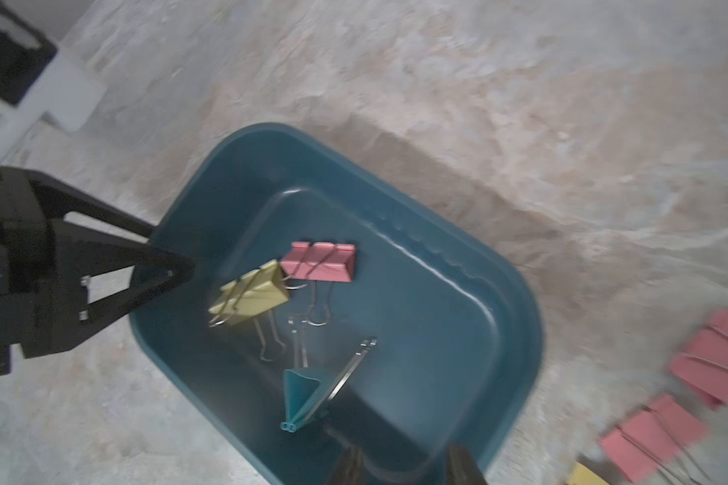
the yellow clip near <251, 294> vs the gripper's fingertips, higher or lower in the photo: Higher.
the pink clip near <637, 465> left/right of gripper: Right.
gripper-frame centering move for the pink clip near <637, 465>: 0.133 metres right, then 0.091 metres down.
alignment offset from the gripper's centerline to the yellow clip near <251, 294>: 0.113 metres left, then 0.036 metres down.
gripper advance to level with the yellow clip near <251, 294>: 0.148 metres.
